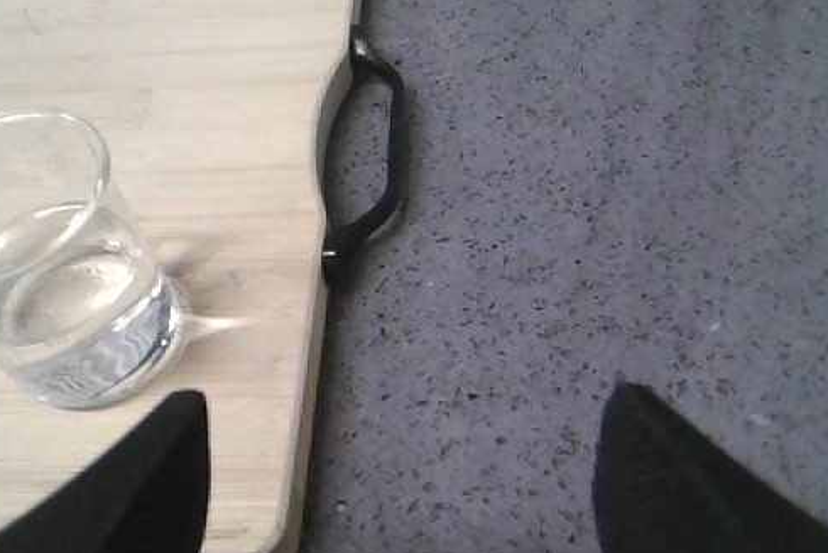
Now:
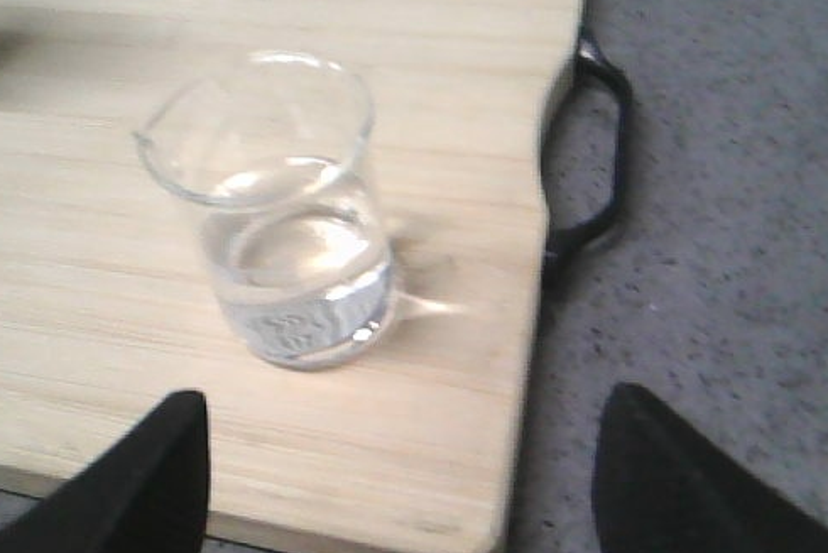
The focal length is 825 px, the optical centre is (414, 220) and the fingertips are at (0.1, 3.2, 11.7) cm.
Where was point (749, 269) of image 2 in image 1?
[513, 236]
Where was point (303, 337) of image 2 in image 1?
[87, 379]
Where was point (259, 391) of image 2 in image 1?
[53, 437]
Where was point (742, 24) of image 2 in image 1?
[505, 3]
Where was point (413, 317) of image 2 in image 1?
[199, 337]
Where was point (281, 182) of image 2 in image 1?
[36, 237]
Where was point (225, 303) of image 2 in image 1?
[5, 366]
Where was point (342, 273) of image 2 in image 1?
[115, 308]
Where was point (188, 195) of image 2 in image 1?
out of view
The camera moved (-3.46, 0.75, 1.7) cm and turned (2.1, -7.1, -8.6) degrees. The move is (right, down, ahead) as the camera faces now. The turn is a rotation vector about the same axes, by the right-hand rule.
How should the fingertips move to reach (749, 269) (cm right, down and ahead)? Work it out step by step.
Match in image 1: (513, 236)
Lens distortion: small
With the camera's turn undone = (513, 236) rotated by (-2.1, 7.1, 8.6) degrees = (613, 290)
Disparity in x = 613 - 749 = -136 px
Pixels from centre = 613 - 414 = 199 px
Depth = (focal length × move right - pixels from centre × move ahead) / disparity = (825 × (-3.46) - 199 × 1.7) / (-136) = (-2854.5 - 338.3) / (-136) = -3192.8 / (-136) = 23.5 cm
Right of the camera = (x - centre x) × depth / focal length = (749 - 414) × 23.5 / 825 = 9.5 cm
Down from the camera = (y - centre y) × depth / focal length = (269 - 220) × 23.5 / 825 = 1.4 cm
Offset = (right, down, depth) - fingertips = (9.5, 1.4, 23.5) - (0.1, 3.2, 11.7) = (9.4, -1.8, 11.8) cm
Between the fingers? no
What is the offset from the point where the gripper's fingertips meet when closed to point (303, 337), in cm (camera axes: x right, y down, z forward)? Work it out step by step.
Match in image 1: (87, 379)
Lens distortion: small
With the camera's turn undone = (87, 379) rotated by (-2.1, 7.1, 8.6) degrees = (177, 362)
Disparity in x = 177 - 303 = -126 px
Pixels from centre = 177 - 414 = -237 px
Depth = (focal length × move right - pixels from centre × move ahead) / disparity = (825 × (-3.46) - (-237) × 1.7) / (-126) = (-2854.5 - (-402.9)) / (-126) = -2451.6 / (-126) = 19.5 cm
Right of the camera = (x - centre x) × depth / focal length = (303 - 414) × 19.5 / 825 = -2.6 cm
Down from the camera = (y - centre y) × depth / focal length = (337 - 220) × 19.5 / 825 = 2.8 cm
Offset = (right, down, depth) - fingertips = (-2.6, 2.8, 19.5) - (0.1, 3.2, 11.7) = (-2.7, -0.4, 7.8) cm
Between the fingers? no
